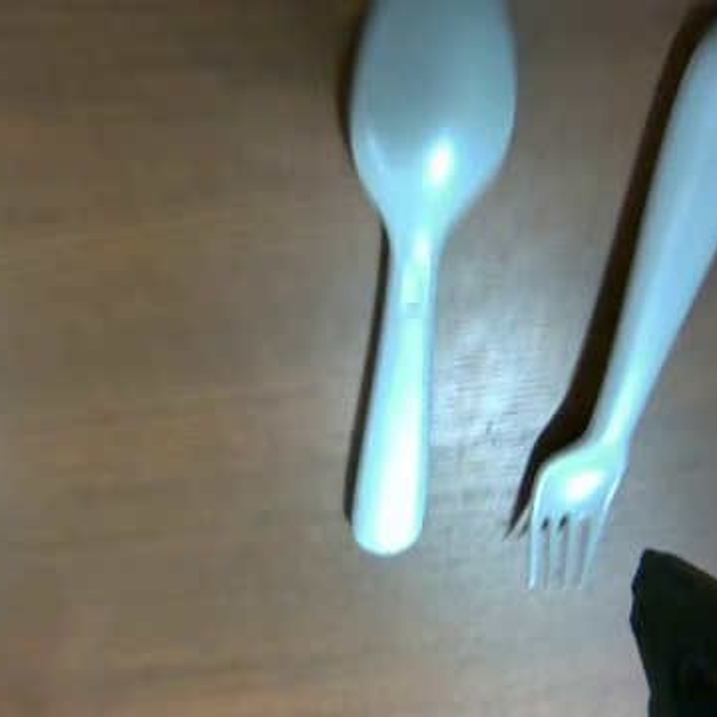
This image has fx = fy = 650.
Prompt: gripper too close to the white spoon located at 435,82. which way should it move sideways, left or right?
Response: left

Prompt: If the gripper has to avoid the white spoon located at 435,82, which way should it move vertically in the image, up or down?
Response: down

